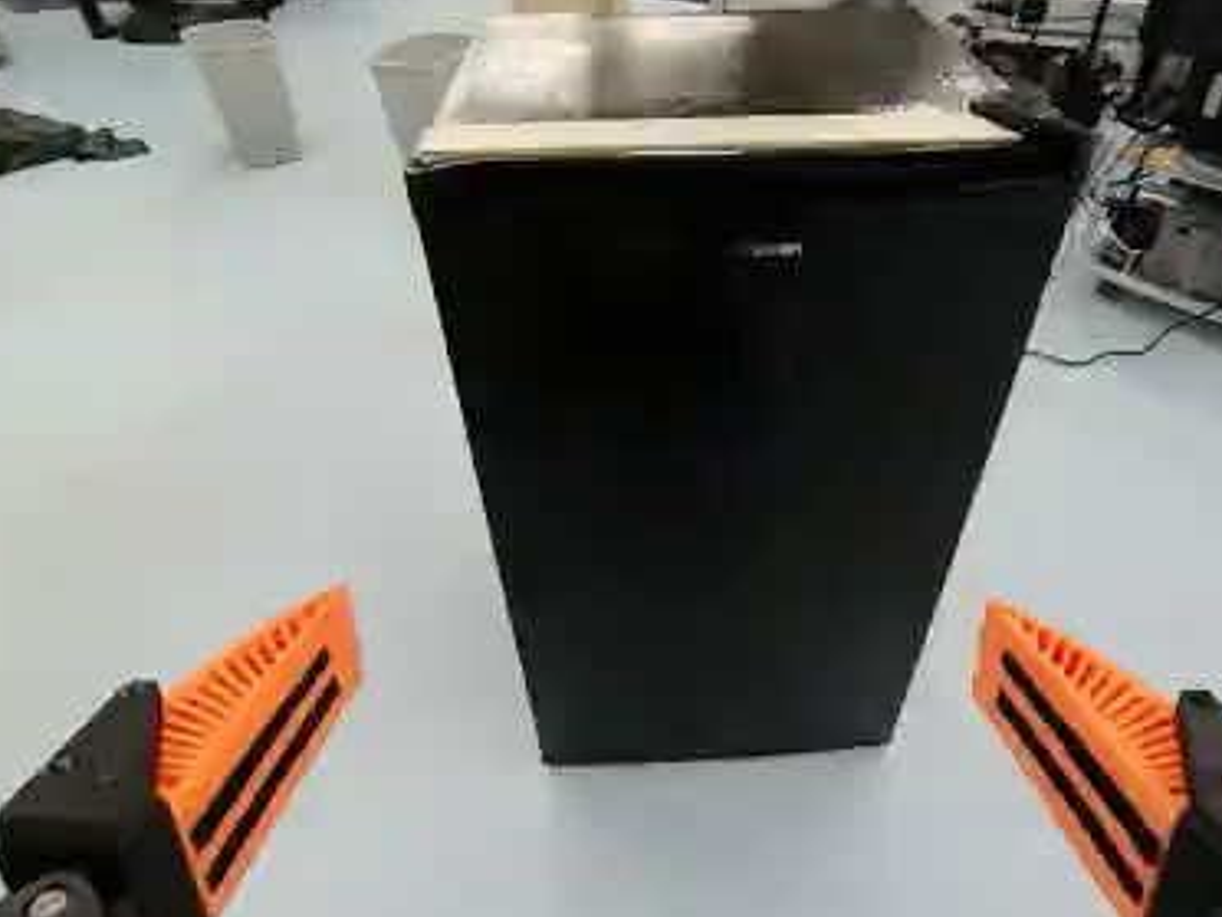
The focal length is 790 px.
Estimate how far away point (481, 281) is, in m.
0.574
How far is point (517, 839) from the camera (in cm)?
95.2
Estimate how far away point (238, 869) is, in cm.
13.2
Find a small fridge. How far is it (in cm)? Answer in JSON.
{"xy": [744, 258], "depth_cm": 57.0}
